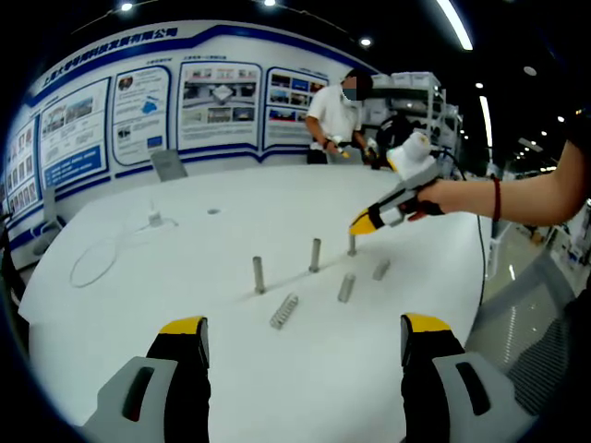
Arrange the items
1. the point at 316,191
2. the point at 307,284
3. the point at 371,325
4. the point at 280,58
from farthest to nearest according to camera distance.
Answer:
the point at 280,58 > the point at 316,191 > the point at 307,284 > the point at 371,325

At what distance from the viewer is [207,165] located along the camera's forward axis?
1981 millimetres

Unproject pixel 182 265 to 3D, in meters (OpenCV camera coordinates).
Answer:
(-0.212, 0.070, 0.298)

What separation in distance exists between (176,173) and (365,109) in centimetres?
266.9

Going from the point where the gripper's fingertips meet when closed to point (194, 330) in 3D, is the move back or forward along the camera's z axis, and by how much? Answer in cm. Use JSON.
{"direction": "back", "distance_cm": 3.6}

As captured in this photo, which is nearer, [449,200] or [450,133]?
[449,200]

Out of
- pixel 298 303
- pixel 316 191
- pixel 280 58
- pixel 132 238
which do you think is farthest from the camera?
pixel 280 58

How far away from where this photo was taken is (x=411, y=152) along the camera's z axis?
0.772 ft

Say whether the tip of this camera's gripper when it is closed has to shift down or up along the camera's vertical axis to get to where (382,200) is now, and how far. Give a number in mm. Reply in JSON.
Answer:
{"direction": "up", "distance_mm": 103}

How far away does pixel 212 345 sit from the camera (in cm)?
17.8

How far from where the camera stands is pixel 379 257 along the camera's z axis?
36.0 centimetres

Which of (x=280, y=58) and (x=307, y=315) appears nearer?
(x=307, y=315)

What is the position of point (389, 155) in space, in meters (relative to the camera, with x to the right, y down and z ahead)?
(0.136, -0.109, 0.266)

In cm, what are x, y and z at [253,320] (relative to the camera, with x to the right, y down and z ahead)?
(-6.0, 11.9, 22.0)

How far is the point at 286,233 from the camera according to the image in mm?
427

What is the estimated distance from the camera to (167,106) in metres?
1.393

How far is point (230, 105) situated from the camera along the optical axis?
5.900 feet

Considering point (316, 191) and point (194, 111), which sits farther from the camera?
point (194, 111)

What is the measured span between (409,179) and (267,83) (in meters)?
2.403

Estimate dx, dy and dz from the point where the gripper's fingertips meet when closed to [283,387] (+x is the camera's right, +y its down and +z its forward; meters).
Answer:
(-0.020, 0.100, 0.029)

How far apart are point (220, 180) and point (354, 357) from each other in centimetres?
87.8

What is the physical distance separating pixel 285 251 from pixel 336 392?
26.4 centimetres

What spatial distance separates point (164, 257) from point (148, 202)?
430 millimetres

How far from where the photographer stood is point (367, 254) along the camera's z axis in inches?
14.55

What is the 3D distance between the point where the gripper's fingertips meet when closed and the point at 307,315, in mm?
132

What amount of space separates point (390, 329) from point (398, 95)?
2.927 m

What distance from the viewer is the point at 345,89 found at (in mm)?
1256
